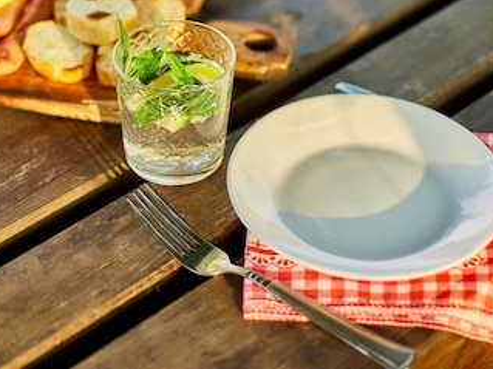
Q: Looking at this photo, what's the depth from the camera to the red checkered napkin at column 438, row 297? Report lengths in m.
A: About 1.116 m from the camera.
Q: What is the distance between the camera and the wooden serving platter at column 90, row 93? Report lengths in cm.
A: About 130.4 cm.
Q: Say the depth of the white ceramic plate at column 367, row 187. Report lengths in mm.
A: The depth is 1199 mm.
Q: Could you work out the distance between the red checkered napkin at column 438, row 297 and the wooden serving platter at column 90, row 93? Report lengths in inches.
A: 13.1 in
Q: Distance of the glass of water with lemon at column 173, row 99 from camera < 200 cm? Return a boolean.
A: true
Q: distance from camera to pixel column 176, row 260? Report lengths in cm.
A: Looks like 115.3 cm.
